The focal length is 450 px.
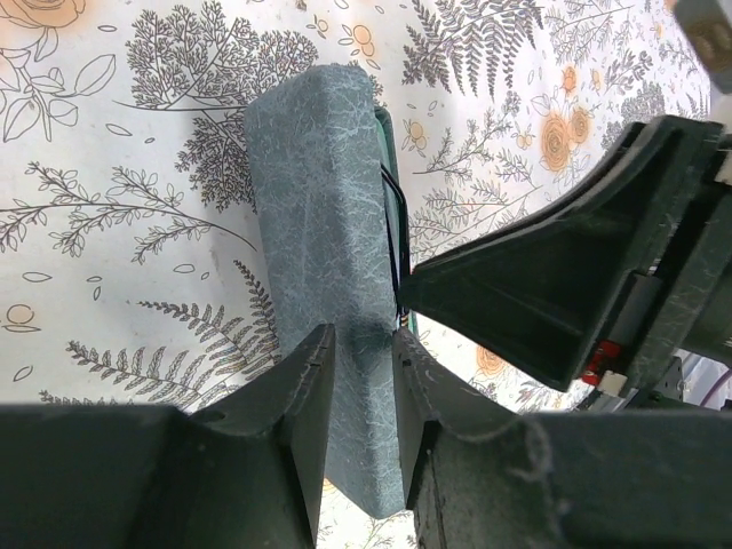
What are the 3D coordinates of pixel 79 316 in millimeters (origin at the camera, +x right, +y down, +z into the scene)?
(-110, 14, 168)

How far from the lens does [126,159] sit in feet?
0.571

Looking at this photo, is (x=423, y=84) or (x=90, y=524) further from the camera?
(x=423, y=84)

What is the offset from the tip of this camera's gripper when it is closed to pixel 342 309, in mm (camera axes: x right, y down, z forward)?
(-6, -9, 1)

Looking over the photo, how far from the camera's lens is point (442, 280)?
189mm

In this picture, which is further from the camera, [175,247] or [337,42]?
[337,42]

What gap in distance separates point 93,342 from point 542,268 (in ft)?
0.577

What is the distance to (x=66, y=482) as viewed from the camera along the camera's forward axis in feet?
0.100

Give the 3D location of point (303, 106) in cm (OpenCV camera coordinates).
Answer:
(-2.0, -5.5, 14.2)

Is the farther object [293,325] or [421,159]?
[421,159]

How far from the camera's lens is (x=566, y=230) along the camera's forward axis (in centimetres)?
16.0

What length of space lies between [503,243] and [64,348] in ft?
0.563

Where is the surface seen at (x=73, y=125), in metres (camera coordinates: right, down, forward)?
(-0.109, -0.057, 0.163)

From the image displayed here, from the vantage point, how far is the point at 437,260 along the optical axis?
199mm

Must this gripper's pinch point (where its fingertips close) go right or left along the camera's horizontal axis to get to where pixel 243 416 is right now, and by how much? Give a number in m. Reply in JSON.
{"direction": "left", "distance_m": 0.019}

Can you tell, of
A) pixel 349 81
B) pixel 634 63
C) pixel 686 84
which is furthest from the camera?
pixel 686 84

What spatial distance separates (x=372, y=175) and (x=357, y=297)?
39 mm

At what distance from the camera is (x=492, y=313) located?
183 mm

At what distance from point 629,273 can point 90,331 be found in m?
0.199

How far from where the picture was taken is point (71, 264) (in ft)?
0.543

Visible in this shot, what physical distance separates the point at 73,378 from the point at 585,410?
1.370 feet

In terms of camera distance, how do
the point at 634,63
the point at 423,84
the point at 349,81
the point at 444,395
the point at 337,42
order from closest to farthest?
the point at 444,395, the point at 349,81, the point at 337,42, the point at 423,84, the point at 634,63

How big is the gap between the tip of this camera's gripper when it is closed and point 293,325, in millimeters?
47

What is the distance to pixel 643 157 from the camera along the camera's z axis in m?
0.140

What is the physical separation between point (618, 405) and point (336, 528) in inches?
13.60

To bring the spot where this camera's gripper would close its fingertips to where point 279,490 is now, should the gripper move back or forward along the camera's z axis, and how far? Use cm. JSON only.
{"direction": "back", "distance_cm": 8.4}

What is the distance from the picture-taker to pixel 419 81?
0.865ft
